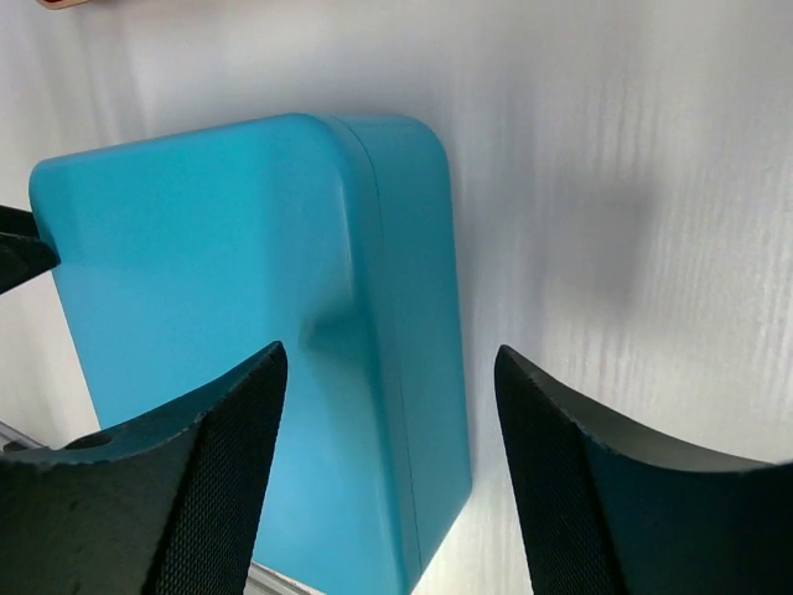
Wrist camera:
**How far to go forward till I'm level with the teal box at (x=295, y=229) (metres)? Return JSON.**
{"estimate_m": 0.026}

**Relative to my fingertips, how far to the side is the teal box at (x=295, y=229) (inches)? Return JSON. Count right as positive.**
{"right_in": -1.1}

